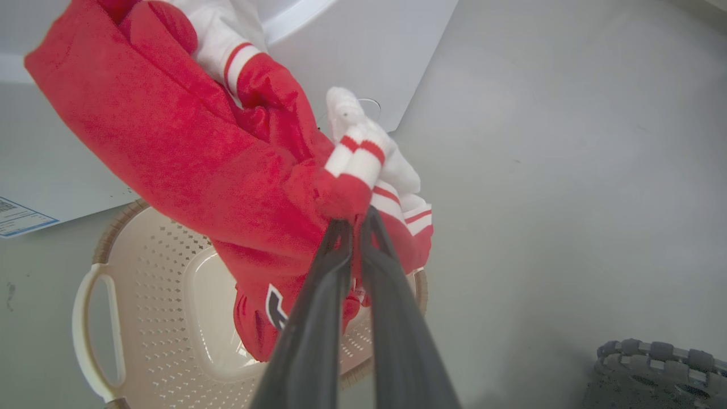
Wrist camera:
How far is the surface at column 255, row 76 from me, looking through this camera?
17.2 centimeters
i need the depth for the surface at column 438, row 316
42.9 centimeters
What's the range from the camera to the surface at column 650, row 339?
45.8 centimeters
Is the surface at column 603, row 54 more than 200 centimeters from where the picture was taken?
No
